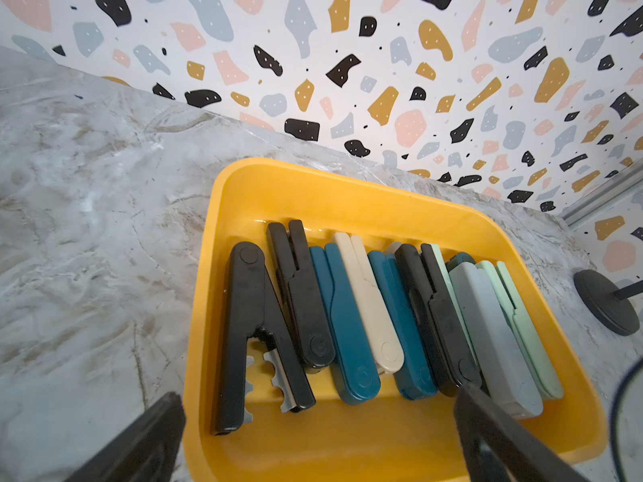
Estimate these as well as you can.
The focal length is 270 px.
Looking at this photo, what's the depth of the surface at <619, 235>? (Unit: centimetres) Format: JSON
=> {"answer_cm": 58.9}
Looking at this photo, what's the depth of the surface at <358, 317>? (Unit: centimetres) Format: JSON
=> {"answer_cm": 24.2}
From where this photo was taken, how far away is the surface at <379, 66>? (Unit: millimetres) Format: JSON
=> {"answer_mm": 369}
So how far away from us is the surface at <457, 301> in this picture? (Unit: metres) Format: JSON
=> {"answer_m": 0.292}
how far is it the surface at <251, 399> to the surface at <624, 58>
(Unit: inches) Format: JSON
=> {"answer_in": 24.8}
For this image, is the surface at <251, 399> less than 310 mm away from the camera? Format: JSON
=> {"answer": true}
